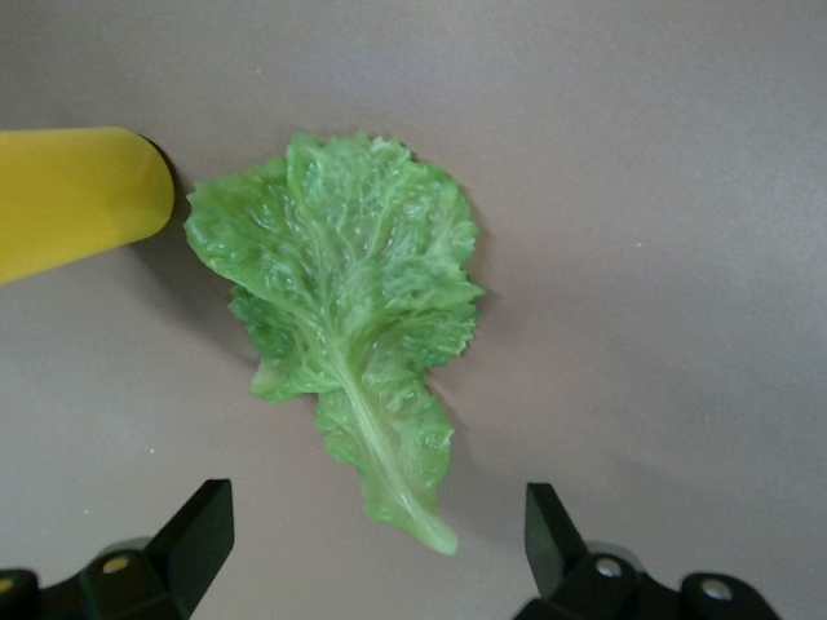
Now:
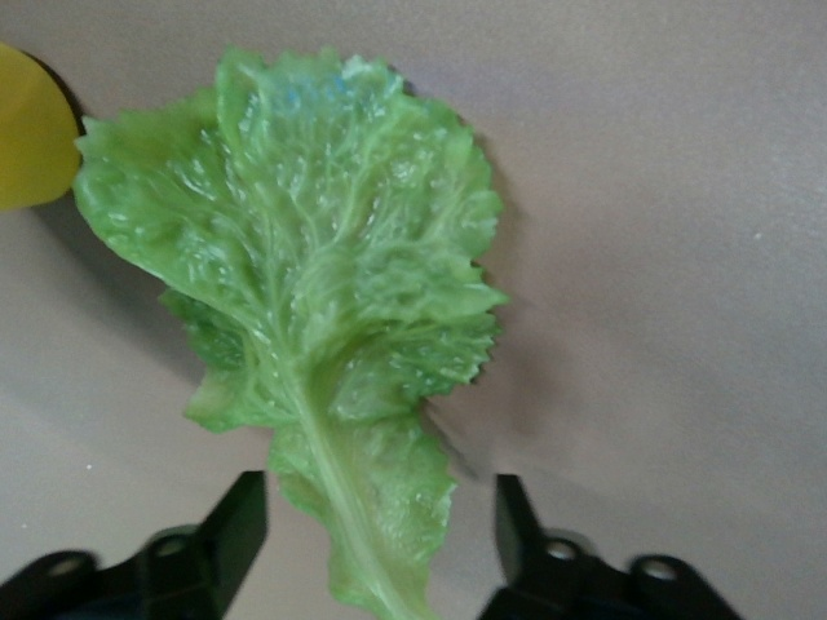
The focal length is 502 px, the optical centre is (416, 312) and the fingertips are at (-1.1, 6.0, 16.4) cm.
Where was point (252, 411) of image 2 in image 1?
[307, 381]
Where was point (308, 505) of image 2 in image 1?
[346, 453]
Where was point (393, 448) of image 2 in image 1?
[408, 405]
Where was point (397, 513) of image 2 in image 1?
[413, 451]
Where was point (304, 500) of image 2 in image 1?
[343, 449]
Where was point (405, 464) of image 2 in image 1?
[416, 416]
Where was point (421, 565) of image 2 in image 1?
[431, 490]
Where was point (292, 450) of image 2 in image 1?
[334, 410]
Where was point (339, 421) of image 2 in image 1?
[369, 386]
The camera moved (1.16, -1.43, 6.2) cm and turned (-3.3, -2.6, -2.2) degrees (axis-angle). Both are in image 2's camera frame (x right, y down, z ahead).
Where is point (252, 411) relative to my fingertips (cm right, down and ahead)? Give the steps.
Match in image 1: (307, 381)
Lens distortion: small
Without the rotation = (307, 381) rotated by (3.3, 2.6, 2.2) degrees = (329, 348)
Shift in x = 329 − 252 = 77 px
Pixels from centre = 329 − 416 = -87 px
Depth = (focal length × move right − pixels from centre × move ahead) ÷ shift = (502 × 1.16 − (-87) × 6.2) ÷ 77 = (582.32 − (-539.4)) ÷ 77 = 1121.72 ÷ 77 = 14.6 cm
Right of the camera = (x − centre x) × depth ÷ focal length = (252 − 416) × 14.6 ÷ 502 = -4.8 cm
Down from the camera = (y − centre y) × depth ÷ focal length = (411 − 312) × 14.6 ÷ 502 = 2.9 cm
Offset = (right, down, depth) − fingertips = (-4.8, 2.9, 14.6) − (-1.1, 6.0, 16.4) = (-3.7, -3.1, -1.8) cm
Between the fingers? no
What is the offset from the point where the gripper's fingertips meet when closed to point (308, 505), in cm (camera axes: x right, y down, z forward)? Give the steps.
Match in image 1: (346, 453)
Lens distortion: small
Without the rotation = (346, 453) rotated by (3.3, 2.6, 2.2) degrees = (365, 419)
Shift in y = 419 − 505 = -86 px
Pixels from centre = 419 − 312 = 107 px
Depth = (focal length × move down − pixels from centre × move ahead) ÷ shift = (502 × (-1.43) − 107 × 6.2) ÷ (-86) = (-717.86 − 663.4) ÷ (-86) = -1381.26 ÷ (-86) = 16.1 cm
Right of the camera = (x − centre x) × depth ÷ focal length = (308 − 416) × 16.1 ÷ 502 = -3.5 cm
Down from the camera = (y − centre y) × depth ÷ focal length = (505 − 312) × 16.1 ÷ 502 = 6.2 cm
Offset = (right, down, depth) − fingertips = (-3.5, 6.2, 16.1) − (-1.1, 6.0, 16.4) = (-2.4, 0.2, -0.3) cm
Between the fingers? maybe
